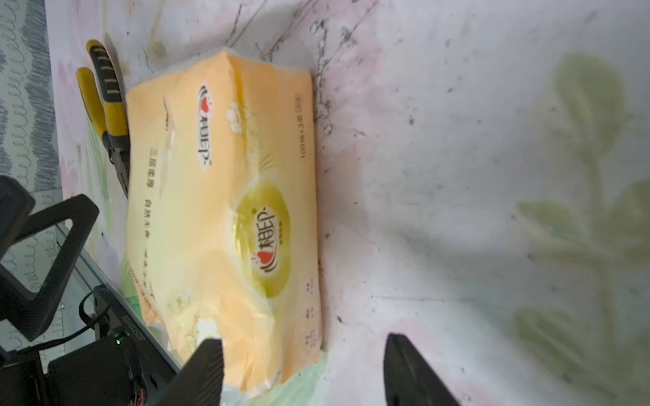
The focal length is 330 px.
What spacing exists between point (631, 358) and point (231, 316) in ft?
0.40

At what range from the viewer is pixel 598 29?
8.3 centimetres

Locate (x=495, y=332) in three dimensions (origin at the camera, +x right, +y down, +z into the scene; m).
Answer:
(0.054, 0.038, 0.114)

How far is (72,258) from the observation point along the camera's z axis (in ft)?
0.62

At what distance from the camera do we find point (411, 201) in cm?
12.2

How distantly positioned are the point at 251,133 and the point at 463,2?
7.9cm

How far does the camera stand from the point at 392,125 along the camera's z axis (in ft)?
0.40

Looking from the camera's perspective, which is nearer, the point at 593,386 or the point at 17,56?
the point at 593,386

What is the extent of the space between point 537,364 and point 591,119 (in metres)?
0.07

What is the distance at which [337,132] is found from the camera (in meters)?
0.14

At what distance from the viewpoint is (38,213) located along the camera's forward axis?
0.18m

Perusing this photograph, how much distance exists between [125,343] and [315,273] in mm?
266

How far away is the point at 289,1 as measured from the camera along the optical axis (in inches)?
5.41

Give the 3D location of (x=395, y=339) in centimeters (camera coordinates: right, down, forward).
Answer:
(1.9, 3.5, 9.6)

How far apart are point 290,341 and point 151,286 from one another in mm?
73

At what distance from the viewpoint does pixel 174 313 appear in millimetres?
146

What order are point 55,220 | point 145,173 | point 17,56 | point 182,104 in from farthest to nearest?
point 17,56 > point 55,220 > point 145,173 > point 182,104

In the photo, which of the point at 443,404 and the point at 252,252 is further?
the point at 252,252

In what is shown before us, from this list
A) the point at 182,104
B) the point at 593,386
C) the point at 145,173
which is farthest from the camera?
the point at 145,173

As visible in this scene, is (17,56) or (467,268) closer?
(467,268)

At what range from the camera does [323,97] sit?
0.14 metres

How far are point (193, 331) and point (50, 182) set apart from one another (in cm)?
50.2

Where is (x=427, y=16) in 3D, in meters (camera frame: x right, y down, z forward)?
(0.034, -0.058, 0.105)
